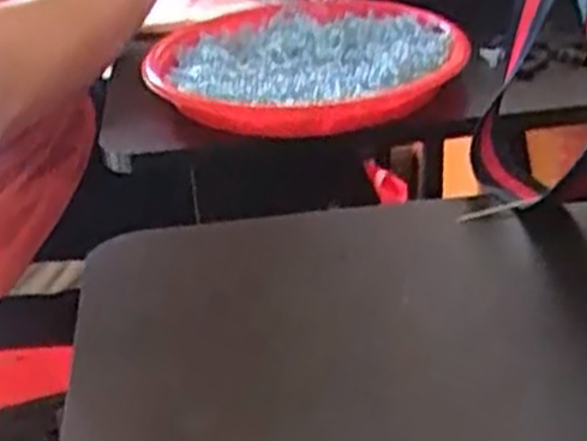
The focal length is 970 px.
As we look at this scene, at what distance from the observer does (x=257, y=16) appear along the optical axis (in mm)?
834

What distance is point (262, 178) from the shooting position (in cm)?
68.4

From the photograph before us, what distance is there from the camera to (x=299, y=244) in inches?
22.01

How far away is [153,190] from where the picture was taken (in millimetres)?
838

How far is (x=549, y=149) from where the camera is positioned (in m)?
0.717

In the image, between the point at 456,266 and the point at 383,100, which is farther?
the point at 383,100

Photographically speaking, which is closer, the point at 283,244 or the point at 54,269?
the point at 283,244

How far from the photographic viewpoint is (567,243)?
54.6 centimetres

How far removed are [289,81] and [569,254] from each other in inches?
10.29

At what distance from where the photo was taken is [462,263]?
559mm

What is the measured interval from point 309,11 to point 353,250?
0.354m

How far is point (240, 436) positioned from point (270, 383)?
0.126 ft

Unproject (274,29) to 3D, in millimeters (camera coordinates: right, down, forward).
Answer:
(-16, -160, 810)

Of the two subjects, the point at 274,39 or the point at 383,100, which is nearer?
the point at 383,100

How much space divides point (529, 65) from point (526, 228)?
0.259m

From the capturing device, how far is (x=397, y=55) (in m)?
0.736

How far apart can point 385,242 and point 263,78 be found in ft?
0.764

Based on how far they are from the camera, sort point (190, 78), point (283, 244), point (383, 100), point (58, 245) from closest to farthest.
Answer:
point (283, 244)
point (383, 100)
point (190, 78)
point (58, 245)

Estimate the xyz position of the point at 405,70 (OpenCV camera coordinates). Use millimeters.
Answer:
(82, -111, 716)

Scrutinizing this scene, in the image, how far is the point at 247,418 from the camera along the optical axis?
1.923ft

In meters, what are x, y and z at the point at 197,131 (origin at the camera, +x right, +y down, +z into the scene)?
(-0.069, -0.064, 0.689)

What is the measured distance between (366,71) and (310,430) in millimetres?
288

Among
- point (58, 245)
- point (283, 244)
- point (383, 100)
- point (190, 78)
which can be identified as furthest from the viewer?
point (58, 245)
